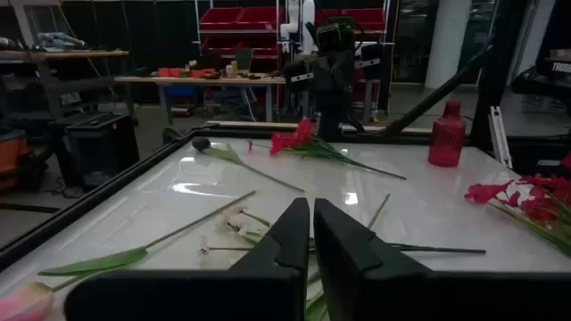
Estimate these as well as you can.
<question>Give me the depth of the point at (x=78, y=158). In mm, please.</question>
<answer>2233 mm</answer>
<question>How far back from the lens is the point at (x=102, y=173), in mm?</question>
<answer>2317 mm</answer>
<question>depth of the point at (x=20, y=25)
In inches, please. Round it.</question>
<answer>151 in</answer>
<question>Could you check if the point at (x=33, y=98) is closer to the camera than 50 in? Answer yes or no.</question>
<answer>no</answer>
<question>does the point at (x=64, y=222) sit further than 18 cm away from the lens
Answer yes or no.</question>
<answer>yes</answer>
